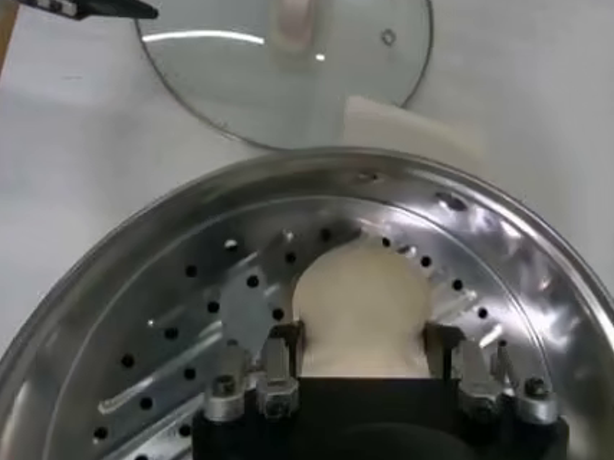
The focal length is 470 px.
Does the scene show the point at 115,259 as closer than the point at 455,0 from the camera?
Yes

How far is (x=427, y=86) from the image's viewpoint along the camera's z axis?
1.494 ft

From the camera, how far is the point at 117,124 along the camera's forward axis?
1.377 feet

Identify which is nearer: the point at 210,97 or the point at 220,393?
the point at 220,393

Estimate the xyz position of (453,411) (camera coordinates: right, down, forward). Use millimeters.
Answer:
(47, 59, 149)

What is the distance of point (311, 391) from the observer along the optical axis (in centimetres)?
16.2

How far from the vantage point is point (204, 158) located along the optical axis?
42.3cm

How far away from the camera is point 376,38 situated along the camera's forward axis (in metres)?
0.451

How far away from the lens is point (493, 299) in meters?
0.264

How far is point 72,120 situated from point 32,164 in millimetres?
49

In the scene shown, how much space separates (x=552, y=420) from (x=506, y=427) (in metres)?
0.015

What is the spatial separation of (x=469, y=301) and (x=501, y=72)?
1.016ft

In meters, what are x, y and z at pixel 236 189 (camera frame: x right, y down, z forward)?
(-0.037, -0.022, 0.253)

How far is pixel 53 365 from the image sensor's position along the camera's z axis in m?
0.241

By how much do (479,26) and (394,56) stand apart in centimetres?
10.8

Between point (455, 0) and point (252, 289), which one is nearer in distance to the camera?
point (252, 289)

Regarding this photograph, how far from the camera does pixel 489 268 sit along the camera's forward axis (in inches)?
10.29

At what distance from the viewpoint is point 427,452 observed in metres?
0.128

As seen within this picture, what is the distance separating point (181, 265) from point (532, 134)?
0.382 m

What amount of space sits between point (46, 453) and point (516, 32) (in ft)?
1.737

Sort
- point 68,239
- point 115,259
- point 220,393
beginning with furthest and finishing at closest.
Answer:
point 68,239 > point 115,259 > point 220,393

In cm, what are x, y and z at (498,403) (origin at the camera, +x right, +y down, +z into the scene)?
(6.1, 5.5, 14.6)

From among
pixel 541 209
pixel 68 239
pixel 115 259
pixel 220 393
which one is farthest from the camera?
pixel 541 209
